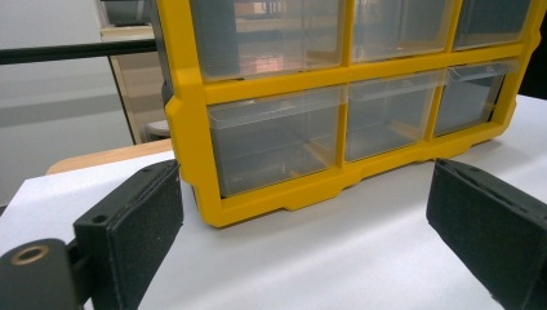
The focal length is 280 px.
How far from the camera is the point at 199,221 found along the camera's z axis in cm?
25.0

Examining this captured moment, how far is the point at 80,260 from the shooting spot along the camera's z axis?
0.196ft

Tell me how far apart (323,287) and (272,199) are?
0.081 metres

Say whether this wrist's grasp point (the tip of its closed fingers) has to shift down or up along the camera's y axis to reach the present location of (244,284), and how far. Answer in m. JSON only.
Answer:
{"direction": "down", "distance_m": 0.081}

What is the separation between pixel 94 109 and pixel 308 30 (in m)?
1.248

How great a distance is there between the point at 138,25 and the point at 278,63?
1.341 meters

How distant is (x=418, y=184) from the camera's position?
28.8 centimetres

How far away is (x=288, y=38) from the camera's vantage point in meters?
0.203

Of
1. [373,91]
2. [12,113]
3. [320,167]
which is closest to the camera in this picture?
[373,91]

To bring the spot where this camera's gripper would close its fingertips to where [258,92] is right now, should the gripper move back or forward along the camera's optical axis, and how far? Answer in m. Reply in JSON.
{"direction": "forward", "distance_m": 0.087}

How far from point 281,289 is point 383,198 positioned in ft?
0.459

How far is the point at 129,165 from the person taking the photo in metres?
0.345

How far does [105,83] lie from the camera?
1.156 metres

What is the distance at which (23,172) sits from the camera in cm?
115.1

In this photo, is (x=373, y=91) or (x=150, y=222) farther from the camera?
(x=373, y=91)

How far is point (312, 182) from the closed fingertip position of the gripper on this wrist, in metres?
0.145

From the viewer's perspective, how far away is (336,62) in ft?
0.741

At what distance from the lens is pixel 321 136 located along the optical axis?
0.831 ft

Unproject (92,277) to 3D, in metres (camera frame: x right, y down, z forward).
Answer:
(-0.040, 0.027, 0.061)

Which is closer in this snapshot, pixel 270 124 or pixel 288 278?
pixel 288 278

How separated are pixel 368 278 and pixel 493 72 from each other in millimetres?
271

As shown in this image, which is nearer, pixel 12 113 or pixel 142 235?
pixel 142 235

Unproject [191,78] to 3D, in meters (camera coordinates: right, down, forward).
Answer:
(-0.051, -0.048, 0.174)

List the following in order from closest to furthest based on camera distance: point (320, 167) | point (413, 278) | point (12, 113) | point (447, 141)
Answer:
1. point (413, 278)
2. point (320, 167)
3. point (447, 141)
4. point (12, 113)

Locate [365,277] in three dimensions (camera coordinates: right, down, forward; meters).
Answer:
(0.063, 0.084, 0.193)

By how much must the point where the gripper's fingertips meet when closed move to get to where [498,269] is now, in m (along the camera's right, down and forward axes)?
(0.045, 0.020, -0.046)

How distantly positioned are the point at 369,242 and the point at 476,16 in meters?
0.248
